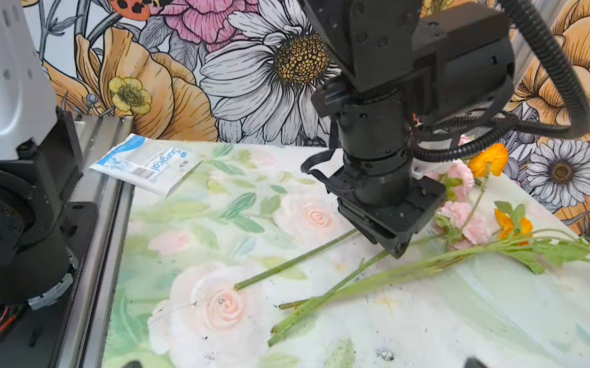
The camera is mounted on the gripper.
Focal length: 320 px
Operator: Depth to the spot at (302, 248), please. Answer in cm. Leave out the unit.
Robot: 38.4
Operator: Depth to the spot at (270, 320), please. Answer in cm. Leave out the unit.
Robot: 30.3
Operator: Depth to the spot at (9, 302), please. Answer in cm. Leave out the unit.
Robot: 24.9
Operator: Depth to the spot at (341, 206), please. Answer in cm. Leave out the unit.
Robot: 31.9
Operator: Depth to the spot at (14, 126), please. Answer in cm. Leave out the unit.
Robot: 16.9
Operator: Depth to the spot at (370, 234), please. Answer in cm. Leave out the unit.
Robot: 32.2
